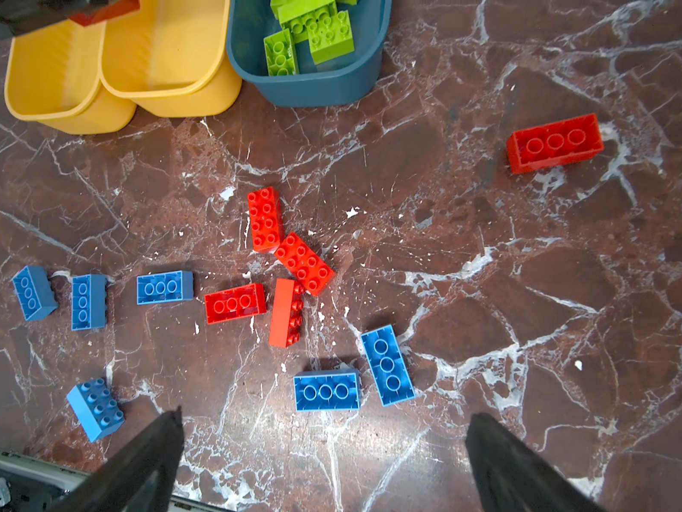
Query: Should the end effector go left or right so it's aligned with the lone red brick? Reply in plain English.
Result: Pretty sure it's right.
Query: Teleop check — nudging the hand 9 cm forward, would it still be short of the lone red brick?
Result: Yes
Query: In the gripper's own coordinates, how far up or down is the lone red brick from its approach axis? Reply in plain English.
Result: You need 5.8 cm up.
